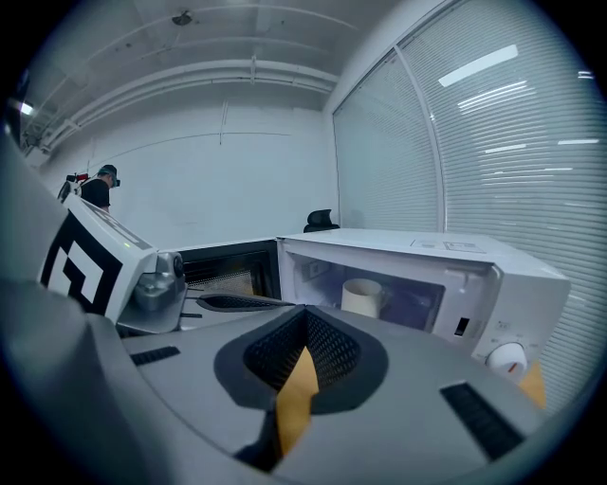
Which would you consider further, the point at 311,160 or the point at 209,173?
the point at 311,160

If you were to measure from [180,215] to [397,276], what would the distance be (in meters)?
2.04

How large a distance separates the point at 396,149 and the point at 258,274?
1188mm

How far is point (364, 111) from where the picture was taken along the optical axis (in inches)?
40.62

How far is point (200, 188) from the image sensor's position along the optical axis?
1436 mm

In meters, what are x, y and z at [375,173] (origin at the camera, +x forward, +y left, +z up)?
(1.095, -0.595, 0.563)

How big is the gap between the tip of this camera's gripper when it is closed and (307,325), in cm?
1.7

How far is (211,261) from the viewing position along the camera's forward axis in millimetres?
230

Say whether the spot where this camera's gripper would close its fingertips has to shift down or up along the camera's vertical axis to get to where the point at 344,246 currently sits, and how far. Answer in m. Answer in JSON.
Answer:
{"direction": "up", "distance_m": 0.043}

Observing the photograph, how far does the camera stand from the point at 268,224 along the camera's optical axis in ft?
5.64

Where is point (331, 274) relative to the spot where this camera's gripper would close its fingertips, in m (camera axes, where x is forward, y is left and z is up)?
(0.390, -0.099, -0.071)

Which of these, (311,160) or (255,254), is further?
(311,160)

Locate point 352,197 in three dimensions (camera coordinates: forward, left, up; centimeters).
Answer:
(144.5, -49.5, 44.5)

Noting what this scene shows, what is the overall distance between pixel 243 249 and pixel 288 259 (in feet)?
0.34

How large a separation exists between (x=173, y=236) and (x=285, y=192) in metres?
1.49

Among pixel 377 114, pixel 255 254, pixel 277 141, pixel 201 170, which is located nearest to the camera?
pixel 255 254

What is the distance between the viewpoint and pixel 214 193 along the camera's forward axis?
1.50 meters

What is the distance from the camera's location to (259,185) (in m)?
1.65

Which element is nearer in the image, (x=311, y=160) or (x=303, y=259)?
(x=303, y=259)

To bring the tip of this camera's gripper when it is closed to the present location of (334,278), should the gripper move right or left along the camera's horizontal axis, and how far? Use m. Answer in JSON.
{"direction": "right", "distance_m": 0.111}

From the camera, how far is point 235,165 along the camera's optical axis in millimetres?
1540

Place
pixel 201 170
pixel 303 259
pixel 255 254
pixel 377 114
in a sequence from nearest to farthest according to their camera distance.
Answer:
1. pixel 255 254
2. pixel 303 259
3. pixel 377 114
4. pixel 201 170

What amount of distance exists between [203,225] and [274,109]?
1867 mm

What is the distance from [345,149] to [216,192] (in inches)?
62.14

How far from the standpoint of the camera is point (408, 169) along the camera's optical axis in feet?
2.58

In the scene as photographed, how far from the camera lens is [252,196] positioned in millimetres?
1635

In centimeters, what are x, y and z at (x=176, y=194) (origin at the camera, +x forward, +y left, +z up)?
(134.3, 155.0, 54.1)
